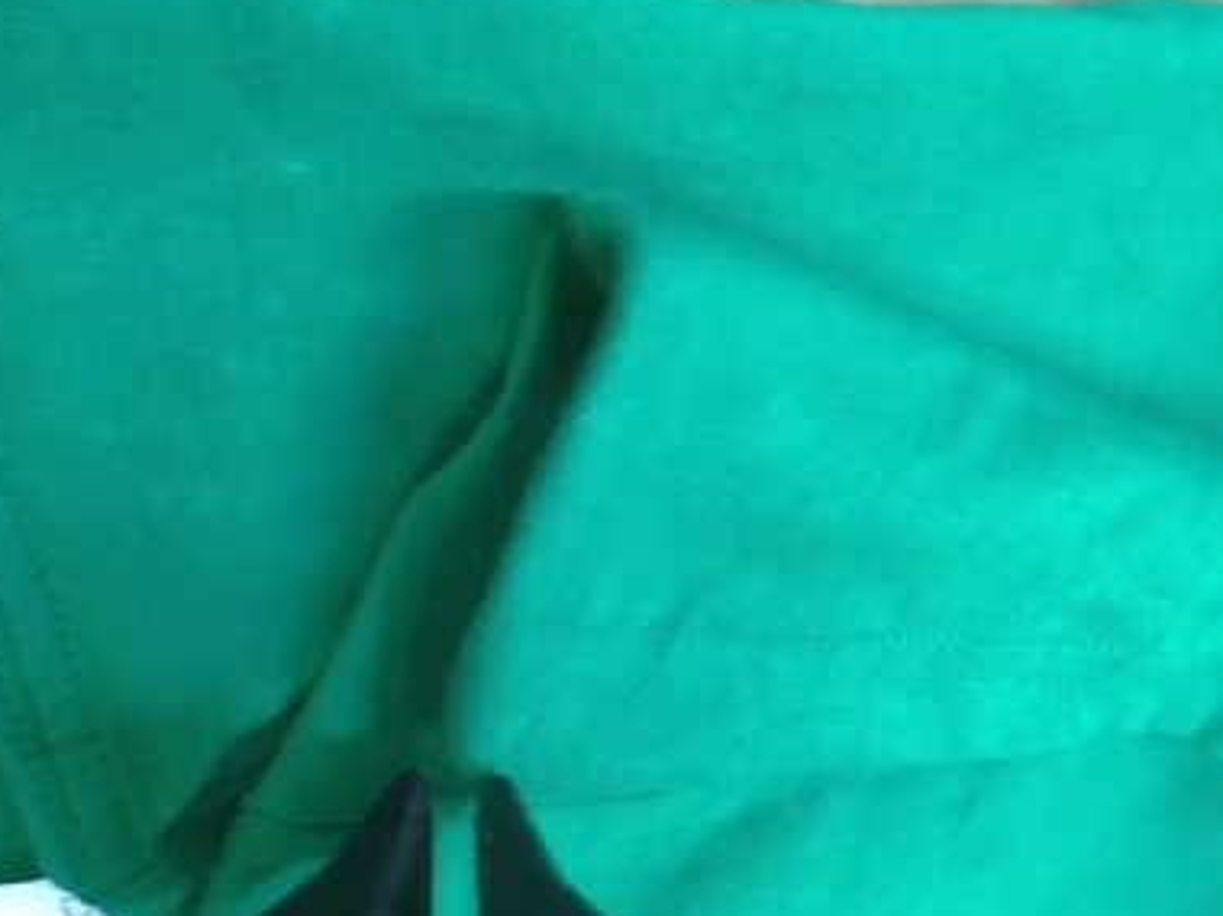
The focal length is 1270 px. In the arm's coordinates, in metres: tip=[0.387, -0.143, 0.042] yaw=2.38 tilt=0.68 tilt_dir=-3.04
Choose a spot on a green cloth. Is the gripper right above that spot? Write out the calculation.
Green cloth: pixel (282, 366)
Going straight down, the gripper lands at: (412, 764)
Error right in the picture ≈ -0.011 m
Error up in the picture ≈ 0.049 m
Picture right, in the arm's axes = (cos(yaw), sin(yaw)) = (cos(2.38), sin(2.38)) = (-0.724, 0.690)
Picture up, in the arm's axes = (-sin(yaw), cos(yaw)) = (-0.690, -0.724)
Move = error right × picture right + error up × picture up = -0.011 × (-0.724, 0.690) + 0.049 × (-0.690, -0.724) = (-0.026, -0.043) m
Target = tip + move = (0.387, -0.143) + (-0.026, -0.043) = (0.361, -0.186) m
Distance to move = √((-0.026)² + (-0.043)²) = 0.050 m
Lined up (within 0.02 m)? 0.050 ≥ 0.02, so no
